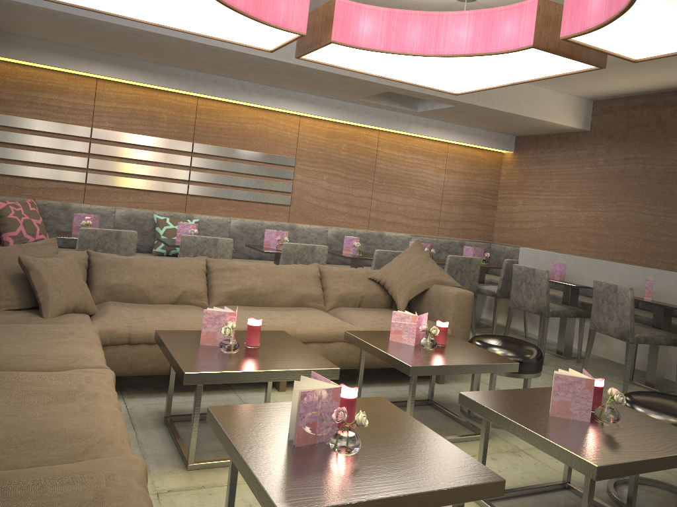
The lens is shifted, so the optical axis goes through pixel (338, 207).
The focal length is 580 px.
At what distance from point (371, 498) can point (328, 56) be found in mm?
2373

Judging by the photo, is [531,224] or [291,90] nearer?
[291,90]

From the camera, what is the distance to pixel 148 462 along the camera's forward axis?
2319mm

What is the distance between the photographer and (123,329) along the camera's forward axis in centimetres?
290

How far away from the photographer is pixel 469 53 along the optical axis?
2848 mm

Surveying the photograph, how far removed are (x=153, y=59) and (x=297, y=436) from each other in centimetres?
426

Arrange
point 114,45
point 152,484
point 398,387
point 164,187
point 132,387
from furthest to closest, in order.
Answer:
point 164,187 → point 114,45 → point 398,387 → point 132,387 → point 152,484

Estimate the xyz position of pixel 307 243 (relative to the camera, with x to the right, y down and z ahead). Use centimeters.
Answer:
(-32, 37, 603)

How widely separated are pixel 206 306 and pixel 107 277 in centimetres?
60

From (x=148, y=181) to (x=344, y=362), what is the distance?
2922mm

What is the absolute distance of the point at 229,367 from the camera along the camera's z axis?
91.2 inches

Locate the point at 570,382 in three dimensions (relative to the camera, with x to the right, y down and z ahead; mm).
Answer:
(855, 647, 2156)

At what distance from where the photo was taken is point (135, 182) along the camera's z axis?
5399mm

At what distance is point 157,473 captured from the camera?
2.24 metres

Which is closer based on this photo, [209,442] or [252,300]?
[209,442]

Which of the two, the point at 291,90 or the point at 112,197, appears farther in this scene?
the point at 291,90

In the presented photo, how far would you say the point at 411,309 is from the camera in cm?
421

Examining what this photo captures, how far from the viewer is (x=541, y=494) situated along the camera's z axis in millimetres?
2429

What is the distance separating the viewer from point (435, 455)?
1695 mm

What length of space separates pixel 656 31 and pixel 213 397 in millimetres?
2692

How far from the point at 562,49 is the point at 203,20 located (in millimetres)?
1682

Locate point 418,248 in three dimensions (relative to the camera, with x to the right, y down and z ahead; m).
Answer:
(0.57, 0.29, 4.18)

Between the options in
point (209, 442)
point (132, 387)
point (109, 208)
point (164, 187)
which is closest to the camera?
point (209, 442)
